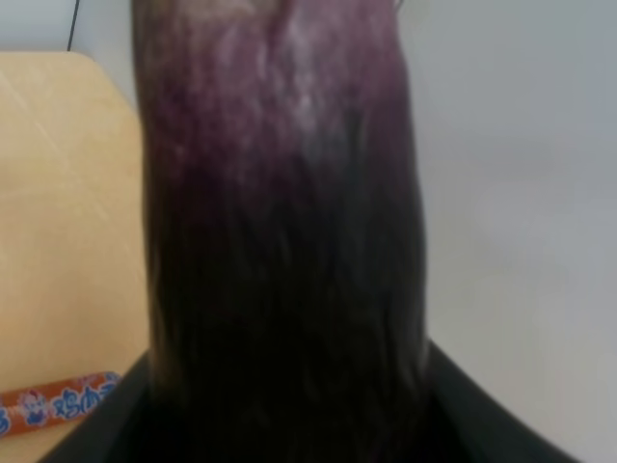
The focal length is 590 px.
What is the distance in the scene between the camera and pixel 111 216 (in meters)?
0.554

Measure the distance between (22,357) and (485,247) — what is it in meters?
0.346

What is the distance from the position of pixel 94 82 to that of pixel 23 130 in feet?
0.407

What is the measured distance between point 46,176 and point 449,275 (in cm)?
37.3

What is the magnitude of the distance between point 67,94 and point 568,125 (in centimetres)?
50.1

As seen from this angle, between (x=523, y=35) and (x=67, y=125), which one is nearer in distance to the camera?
(x=523, y=35)

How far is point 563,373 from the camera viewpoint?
1.343 ft

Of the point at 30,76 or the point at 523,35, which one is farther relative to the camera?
the point at 30,76

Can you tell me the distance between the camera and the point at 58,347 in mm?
449

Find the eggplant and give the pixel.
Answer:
(280,240)

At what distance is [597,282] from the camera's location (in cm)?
38.0

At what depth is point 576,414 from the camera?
0.408 metres

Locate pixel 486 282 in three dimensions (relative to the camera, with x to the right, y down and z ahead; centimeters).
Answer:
(12.7, 2.9, 44.0)

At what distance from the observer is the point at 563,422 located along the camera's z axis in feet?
1.359

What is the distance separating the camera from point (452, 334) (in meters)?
0.476

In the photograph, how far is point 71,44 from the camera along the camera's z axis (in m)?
0.732

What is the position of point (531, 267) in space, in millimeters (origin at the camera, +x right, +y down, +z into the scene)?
(150, 17, 411)

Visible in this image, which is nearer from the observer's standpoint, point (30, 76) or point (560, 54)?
point (560, 54)
